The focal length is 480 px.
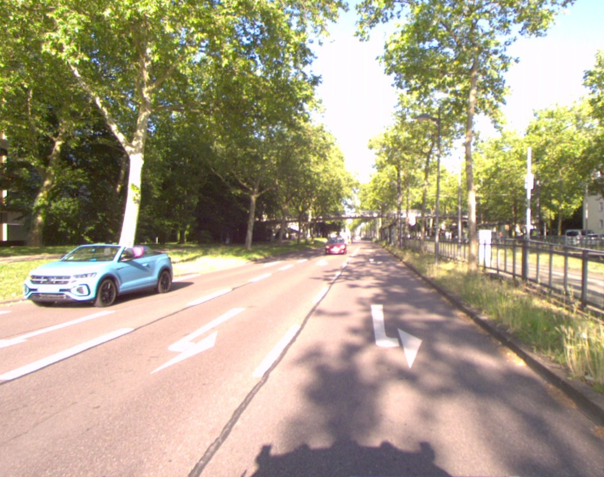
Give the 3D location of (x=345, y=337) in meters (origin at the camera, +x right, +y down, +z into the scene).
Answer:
(0.78, 1.65, 7.91)

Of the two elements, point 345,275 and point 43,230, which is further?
point 43,230

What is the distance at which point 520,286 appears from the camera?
1046cm

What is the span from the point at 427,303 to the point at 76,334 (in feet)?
24.0

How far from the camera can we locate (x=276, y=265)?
87.5ft

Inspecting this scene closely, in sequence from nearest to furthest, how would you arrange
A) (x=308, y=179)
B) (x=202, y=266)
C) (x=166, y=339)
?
(x=166, y=339) < (x=202, y=266) < (x=308, y=179)

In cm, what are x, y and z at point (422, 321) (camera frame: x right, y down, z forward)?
(236, 159, 890)

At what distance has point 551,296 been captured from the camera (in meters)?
8.39

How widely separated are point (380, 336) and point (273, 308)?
13.2ft

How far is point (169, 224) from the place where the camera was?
4381 centimetres

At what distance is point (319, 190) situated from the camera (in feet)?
189

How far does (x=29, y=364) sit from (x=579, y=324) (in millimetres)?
7964

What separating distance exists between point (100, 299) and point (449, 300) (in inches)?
313

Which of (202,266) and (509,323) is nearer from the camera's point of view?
(509,323)

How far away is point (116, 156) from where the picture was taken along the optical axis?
127ft

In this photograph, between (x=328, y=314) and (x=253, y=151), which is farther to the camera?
(x=253, y=151)

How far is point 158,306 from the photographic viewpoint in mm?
12473

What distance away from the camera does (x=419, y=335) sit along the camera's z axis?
7717 millimetres

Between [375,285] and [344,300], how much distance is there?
3.46m

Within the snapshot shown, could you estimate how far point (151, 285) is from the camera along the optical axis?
534 inches

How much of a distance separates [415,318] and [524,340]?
3.09 meters

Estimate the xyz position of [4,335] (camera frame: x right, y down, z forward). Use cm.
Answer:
(-532, 178, 937)

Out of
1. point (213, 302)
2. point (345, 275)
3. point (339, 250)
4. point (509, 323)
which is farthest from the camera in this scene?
point (339, 250)
